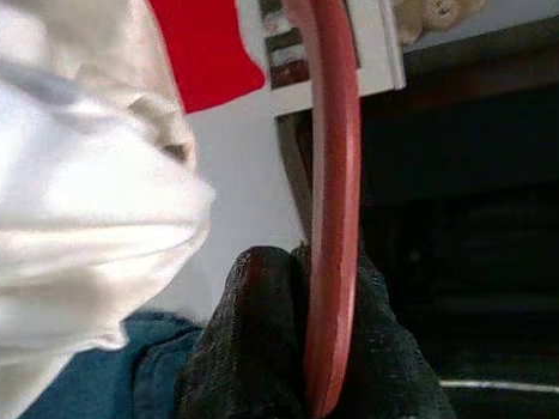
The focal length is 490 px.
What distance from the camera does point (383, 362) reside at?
0.061m

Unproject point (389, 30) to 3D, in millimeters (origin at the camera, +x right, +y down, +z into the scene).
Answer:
(229, -374, 1025)

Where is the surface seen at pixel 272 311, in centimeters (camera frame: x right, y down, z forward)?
(-0.1, 1.5, 6.8)

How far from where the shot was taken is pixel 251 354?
0.201ft

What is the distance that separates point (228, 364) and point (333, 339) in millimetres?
14

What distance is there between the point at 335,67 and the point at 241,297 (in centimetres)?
3.5

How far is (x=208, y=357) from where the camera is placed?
6.3 cm

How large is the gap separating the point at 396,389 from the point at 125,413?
0.269 meters

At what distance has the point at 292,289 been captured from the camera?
75mm

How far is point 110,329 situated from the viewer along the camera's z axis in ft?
0.618

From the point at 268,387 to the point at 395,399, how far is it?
1.5 centimetres

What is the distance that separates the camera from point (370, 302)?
0.070m

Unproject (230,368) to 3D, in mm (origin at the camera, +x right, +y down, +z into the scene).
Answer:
(-6, 20, 60)

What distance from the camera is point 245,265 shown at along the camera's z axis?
0.259 feet

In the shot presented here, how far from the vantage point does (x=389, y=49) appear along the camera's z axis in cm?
104.1

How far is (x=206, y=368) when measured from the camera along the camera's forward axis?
0.203ft

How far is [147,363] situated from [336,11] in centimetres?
27.5
